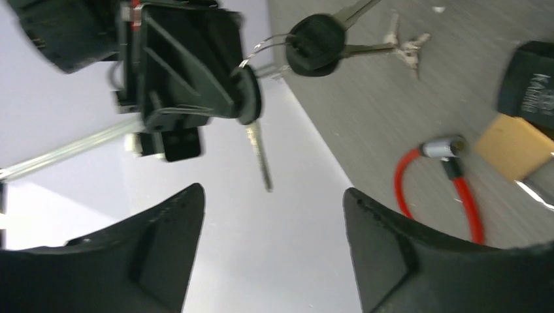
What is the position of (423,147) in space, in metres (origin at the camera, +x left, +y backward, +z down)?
(-0.189, -0.362, -0.015)

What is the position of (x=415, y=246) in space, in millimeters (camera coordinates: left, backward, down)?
(-36, -72, 23)

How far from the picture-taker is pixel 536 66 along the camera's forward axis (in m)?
0.200

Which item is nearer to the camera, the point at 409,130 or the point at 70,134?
the point at 409,130

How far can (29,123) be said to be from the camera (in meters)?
0.801

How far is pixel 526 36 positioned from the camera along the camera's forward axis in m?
0.220

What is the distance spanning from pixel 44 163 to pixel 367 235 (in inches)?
43.67

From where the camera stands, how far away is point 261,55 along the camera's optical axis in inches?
36.71

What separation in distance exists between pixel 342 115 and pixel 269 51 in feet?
1.463

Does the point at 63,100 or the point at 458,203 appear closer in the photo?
the point at 458,203

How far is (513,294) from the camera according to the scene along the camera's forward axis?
0.153 ft

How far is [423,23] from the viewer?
308mm

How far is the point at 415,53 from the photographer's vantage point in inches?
13.06

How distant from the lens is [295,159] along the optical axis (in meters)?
0.820

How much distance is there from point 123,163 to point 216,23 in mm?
845

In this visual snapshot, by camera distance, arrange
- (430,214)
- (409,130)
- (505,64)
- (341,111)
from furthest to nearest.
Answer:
(341,111) > (430,214) > (409,130) > (505,64)

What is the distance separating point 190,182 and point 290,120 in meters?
0.356
